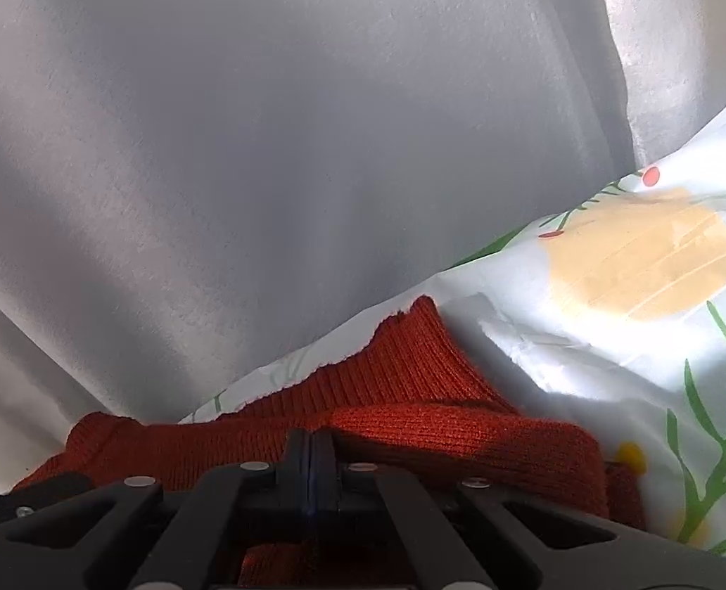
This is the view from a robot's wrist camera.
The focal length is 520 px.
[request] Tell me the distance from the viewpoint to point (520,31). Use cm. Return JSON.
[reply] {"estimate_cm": 21.7}
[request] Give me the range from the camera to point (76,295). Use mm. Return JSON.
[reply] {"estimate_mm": 257}
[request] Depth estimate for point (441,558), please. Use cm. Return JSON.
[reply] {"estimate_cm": 6.4}
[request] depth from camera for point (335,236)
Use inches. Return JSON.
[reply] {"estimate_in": 10.6}
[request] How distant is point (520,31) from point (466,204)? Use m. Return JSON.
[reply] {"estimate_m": 0.094}
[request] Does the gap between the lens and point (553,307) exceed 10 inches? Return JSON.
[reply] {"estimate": false}
